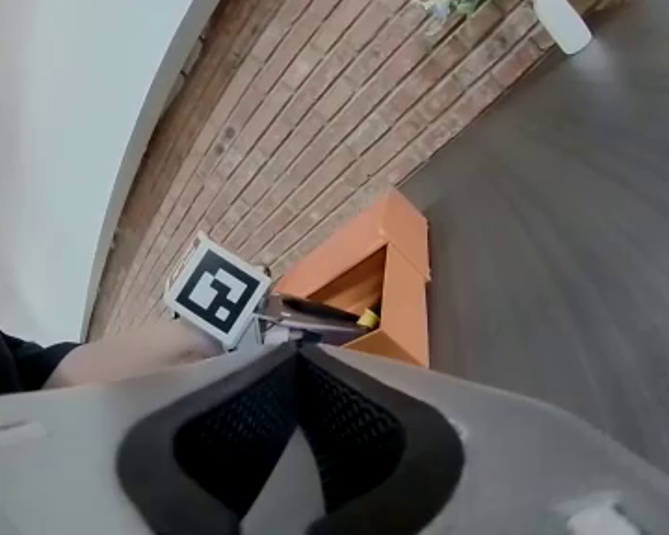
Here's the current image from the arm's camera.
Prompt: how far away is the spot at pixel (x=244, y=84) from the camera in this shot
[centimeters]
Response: 60.9

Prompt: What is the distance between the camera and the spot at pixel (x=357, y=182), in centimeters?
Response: 69.5

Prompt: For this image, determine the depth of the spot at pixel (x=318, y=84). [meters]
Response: 0.573

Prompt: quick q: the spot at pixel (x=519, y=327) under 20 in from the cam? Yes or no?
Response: Yes.

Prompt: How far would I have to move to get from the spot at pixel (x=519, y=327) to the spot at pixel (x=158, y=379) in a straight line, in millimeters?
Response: 205

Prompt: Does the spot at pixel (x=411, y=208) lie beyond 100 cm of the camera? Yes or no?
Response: No.

